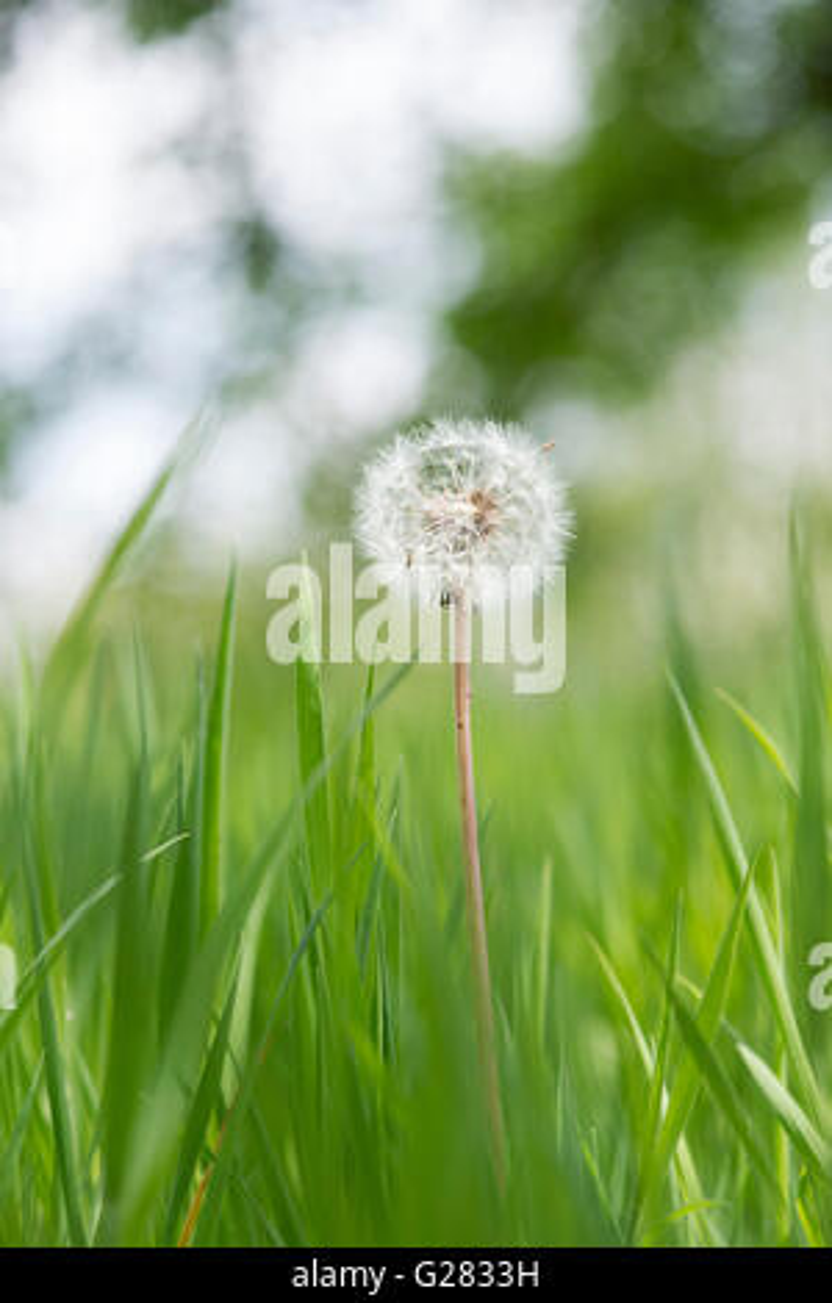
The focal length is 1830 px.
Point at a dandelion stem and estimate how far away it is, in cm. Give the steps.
Location: (472, 877)
Opposite edges: (456, 594), (500, 1182)
Size in the image = √((500 - 456)² + (1182 - 594)²) = 590 px
Real size ≈ 12.3 cm
Depth = focal length × real size / size in the image = 1830 × 12.3 / 590 = 38.2 cm
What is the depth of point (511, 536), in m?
0.475
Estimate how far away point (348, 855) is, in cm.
43.3
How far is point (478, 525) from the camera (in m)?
0.464
